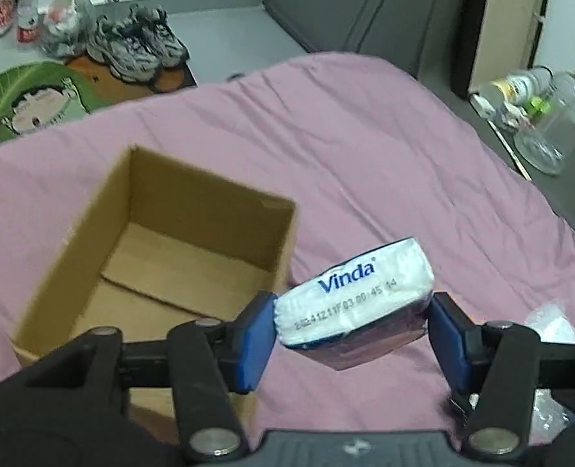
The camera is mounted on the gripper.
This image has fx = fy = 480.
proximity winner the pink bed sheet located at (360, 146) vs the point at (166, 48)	the pink bed sheet located at (360, 146)
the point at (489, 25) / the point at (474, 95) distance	0.145 m
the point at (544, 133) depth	0.741 m
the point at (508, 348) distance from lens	0.089 m
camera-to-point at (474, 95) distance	0.844 m
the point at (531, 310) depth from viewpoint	0.503 m
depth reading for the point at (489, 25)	0.795 m
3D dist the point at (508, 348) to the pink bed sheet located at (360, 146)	0.520 m
